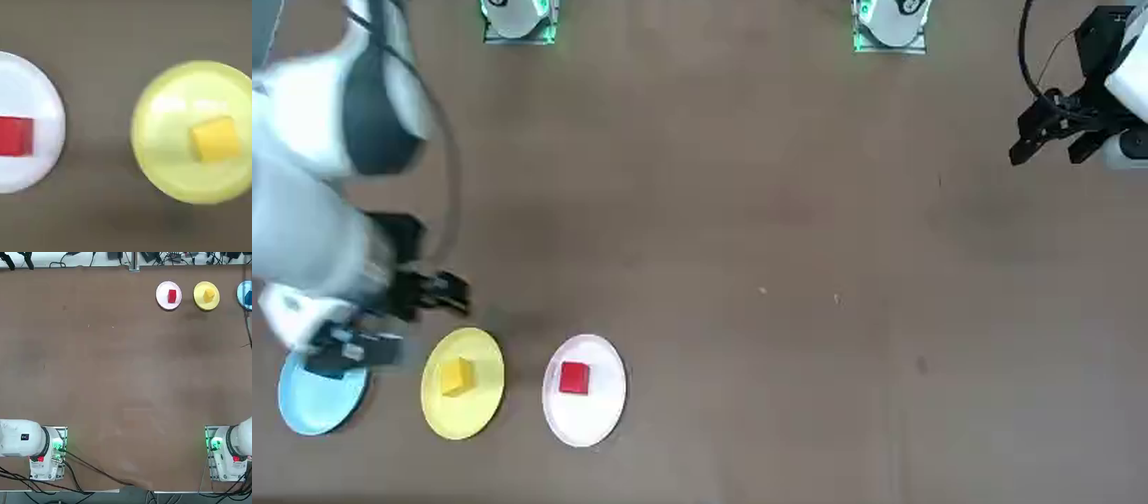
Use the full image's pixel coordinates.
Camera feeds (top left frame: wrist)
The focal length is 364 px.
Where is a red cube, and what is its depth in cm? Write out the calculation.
Location: (6, 134)
Edges: (6, 155), (8, 116)
Span in the image = sqrt((8 - 6)**2 + (155 - 116)**2) = 39 px
Actual span ~ 4.7 cm
Depth = focal length * actual span / span in the image = 364 * 4.7 / 39 = 43.9 cm
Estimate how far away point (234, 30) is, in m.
0.47
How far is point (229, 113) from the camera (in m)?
0.48
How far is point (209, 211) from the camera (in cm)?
50.7
